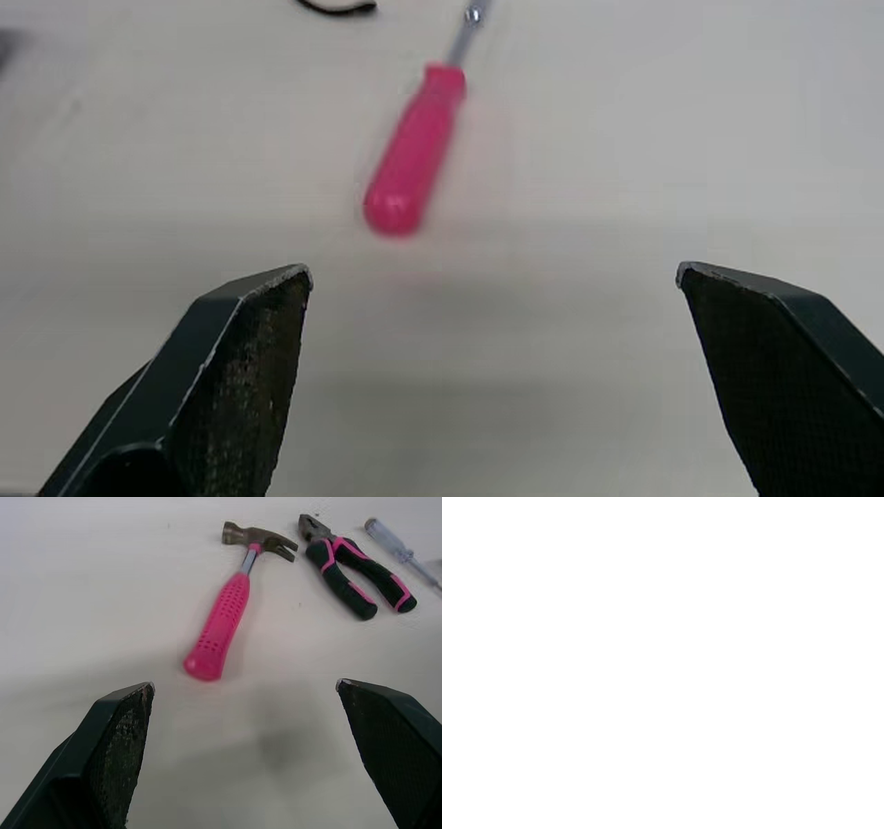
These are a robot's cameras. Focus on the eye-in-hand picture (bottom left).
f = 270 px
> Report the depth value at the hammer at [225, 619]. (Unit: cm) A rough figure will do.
approximately 17 centimetres
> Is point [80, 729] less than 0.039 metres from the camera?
no
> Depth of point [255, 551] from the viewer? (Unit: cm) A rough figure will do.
approximately 23 centimetres
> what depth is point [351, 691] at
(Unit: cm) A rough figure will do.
approximately 9 centimetres
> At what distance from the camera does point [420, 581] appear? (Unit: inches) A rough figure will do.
approximately 9 inches
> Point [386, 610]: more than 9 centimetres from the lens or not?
yes
